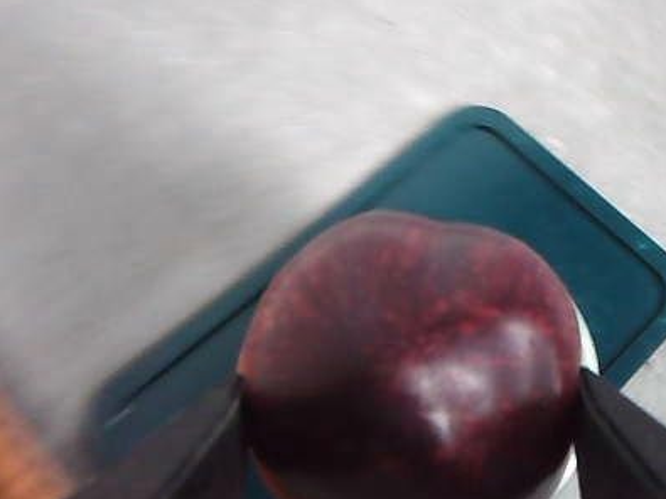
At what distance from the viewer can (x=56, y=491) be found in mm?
294

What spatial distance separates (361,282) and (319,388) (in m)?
0.017

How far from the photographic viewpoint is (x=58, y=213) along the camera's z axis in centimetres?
40.5

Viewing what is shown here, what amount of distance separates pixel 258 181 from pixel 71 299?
0.107m

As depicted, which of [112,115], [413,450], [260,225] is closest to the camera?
[413,450]

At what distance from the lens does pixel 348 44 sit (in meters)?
0.445

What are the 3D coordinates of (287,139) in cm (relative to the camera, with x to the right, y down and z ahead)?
(-2.5, -6.0, 42.0)

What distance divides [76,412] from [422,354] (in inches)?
11.46

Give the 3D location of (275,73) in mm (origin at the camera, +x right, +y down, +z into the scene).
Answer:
(-33, -100, 437)

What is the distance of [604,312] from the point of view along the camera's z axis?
1.222 feet

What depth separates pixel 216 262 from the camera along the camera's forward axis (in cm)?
39.2

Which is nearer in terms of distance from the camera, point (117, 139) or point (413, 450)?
point (413, 450)

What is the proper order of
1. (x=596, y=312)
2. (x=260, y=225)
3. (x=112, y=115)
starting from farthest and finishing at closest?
(x=112, y=115) > (x=260, y=225) > (x=596, y=312)

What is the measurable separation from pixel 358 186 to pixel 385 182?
0.048ft

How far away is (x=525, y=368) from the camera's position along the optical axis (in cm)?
11.0

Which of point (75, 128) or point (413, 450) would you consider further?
point (75, 128)

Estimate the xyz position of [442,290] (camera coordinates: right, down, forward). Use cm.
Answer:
(1.6, 0.6, 11.4)

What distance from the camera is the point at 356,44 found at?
0.444m

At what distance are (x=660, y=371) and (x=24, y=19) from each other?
396 mm

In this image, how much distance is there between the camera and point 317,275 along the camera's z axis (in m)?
0.122

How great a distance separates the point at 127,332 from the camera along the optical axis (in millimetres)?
379

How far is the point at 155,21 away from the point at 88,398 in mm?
218

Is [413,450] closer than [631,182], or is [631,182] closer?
[413,450]
